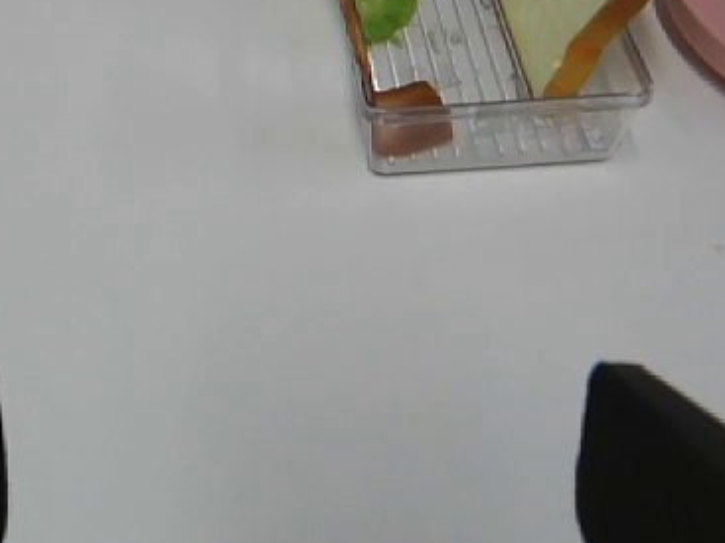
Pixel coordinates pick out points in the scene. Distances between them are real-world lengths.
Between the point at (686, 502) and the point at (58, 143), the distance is 0.422 m.
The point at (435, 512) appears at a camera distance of 0.380 m.
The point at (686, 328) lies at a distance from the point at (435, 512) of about 0.140 m.
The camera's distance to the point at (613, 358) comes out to 0.423 m.
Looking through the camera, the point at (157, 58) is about 0.509 m away.
